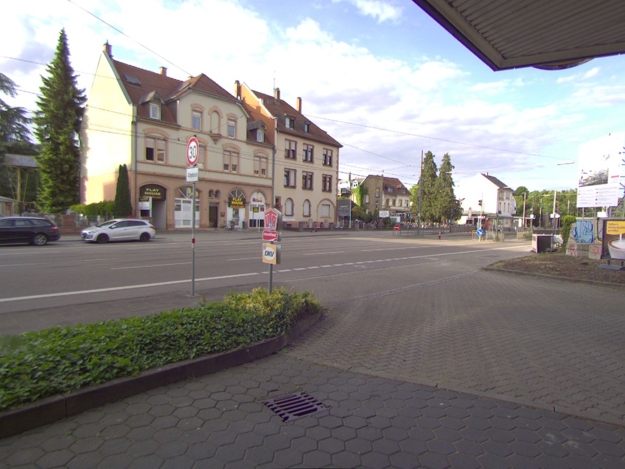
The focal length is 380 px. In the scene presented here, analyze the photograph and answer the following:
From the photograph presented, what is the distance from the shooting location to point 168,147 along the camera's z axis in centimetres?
3528

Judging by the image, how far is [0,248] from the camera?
58.0ft

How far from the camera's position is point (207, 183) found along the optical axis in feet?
126

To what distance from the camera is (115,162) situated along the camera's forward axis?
34593 mm

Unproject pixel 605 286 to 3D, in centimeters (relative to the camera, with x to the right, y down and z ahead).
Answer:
(711, 121, 916)

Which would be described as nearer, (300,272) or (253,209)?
(300,272)

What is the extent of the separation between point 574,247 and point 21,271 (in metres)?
22.1

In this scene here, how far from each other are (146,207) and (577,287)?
3665cm

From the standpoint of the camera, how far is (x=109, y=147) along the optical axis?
3529cm

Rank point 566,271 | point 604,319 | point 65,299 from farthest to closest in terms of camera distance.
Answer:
point 566,271, point 65,299, point 604,319

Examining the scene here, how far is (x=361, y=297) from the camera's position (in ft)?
28.5

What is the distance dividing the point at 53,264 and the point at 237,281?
671 centimetres

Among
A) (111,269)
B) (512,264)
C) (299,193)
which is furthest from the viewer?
(299,193)

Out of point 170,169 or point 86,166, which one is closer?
point 170,169

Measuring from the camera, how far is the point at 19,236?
68.4 ft

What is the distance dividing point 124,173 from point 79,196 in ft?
40.7

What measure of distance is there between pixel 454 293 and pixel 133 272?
8903mm

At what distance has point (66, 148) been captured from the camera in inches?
1575

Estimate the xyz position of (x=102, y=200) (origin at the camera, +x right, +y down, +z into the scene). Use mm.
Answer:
(-17911, -2805, 33208)

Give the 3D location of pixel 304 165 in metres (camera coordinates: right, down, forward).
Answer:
(-0.93, -8.40, 48.90)

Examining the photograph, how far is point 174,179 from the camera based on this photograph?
8.46 m

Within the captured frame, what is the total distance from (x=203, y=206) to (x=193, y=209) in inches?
42.5

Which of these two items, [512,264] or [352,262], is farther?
[352,262]
